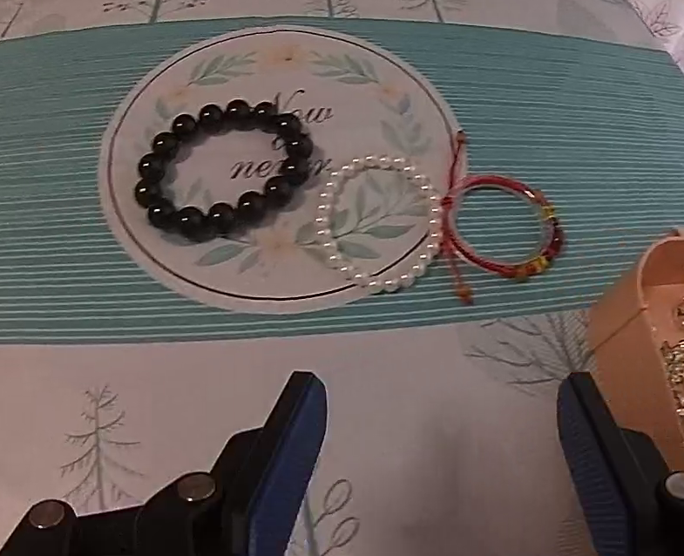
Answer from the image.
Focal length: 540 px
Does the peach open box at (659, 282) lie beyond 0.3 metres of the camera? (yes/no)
No.

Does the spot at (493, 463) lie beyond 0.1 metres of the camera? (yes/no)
Yes.

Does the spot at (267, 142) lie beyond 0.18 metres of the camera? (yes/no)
Yes.

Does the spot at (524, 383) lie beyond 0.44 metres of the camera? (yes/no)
No.

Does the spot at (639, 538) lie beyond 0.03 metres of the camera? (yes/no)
Yes.

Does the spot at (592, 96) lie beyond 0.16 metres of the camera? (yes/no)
Yes.

